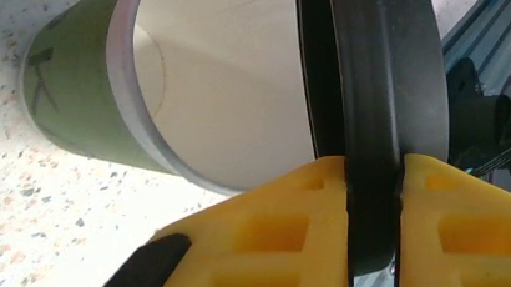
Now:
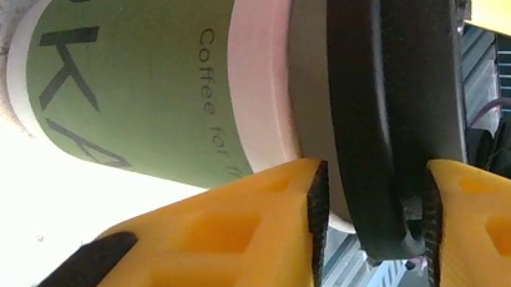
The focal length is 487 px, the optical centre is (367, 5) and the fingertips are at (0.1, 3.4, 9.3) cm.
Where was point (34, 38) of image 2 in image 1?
[25, 62]
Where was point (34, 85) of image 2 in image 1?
[27, 98]
